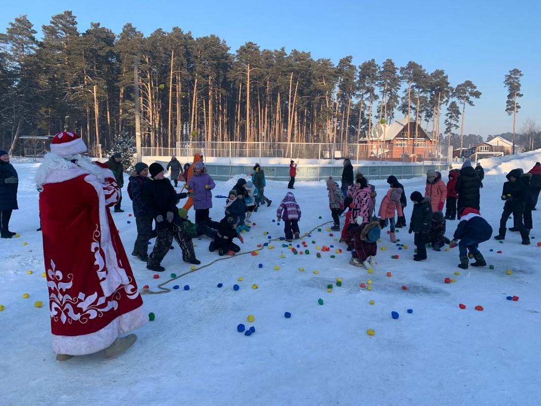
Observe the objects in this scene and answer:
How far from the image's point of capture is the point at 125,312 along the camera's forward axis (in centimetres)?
367

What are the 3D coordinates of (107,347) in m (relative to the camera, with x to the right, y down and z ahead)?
(-1.62, 1.44, 3.62)

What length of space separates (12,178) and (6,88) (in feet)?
129

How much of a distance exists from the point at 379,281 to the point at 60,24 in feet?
181

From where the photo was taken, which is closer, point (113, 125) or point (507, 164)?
point (507, 164)

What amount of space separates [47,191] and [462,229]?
21.7ft

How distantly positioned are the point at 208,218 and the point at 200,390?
610cm

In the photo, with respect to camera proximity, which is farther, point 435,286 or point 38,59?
point 38,59

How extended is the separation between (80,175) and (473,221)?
6.49 m

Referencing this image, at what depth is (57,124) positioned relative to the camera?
53.0 m

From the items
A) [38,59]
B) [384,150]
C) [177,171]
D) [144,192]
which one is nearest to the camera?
[144,192]

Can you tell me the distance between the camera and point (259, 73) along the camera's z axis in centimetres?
4691

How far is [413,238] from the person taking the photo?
951cm

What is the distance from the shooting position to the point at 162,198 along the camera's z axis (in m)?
6.04

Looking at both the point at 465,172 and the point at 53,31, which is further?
the point at 53,31

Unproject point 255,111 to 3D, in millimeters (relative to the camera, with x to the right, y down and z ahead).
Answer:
(-2451, -14422, 57688)

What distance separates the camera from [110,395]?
308 cm

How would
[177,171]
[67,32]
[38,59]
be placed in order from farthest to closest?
[67,32] → [38,59] → [177,171]

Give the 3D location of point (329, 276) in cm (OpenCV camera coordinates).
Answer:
(105, 131, 653)

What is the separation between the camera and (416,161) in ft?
90.5

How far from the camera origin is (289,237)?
9133 millimetres

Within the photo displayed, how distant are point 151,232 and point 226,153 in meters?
19.9

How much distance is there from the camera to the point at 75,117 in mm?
47250
